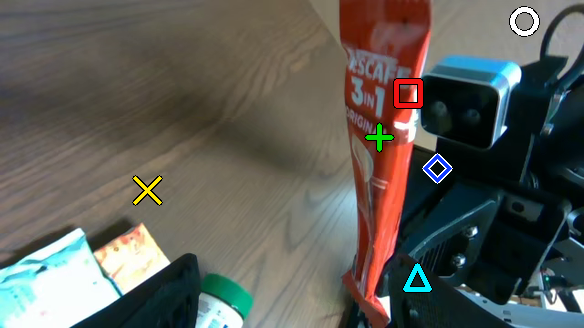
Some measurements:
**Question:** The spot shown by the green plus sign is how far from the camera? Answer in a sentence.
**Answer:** Along the camera's viewing axis, the spot shown by the green plus sign is 9.0 cm out.

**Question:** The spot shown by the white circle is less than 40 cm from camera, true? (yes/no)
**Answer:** No

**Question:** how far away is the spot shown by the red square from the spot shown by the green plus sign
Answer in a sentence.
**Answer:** From the spot shown by the green plus sign to the spot shown by the red square it is 1.6 cm.

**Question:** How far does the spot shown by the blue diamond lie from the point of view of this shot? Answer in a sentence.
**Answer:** The spot shown by the blue diamond is at a depth of 18.8 cm.

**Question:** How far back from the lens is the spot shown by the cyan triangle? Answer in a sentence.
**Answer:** The camera is separated from the spot shown by the cyan triangle by 7.5 cm.

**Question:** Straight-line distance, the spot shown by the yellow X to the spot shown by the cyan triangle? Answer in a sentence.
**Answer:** From the spot shown by the yellow X to the spot shown by the cyan triangle it is 35.1 cm.

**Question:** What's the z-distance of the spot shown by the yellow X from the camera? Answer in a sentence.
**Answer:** The spot shown by the yellow X lies at roughly 35.7 cm from the camera.

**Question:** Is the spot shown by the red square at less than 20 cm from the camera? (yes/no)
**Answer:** Yes

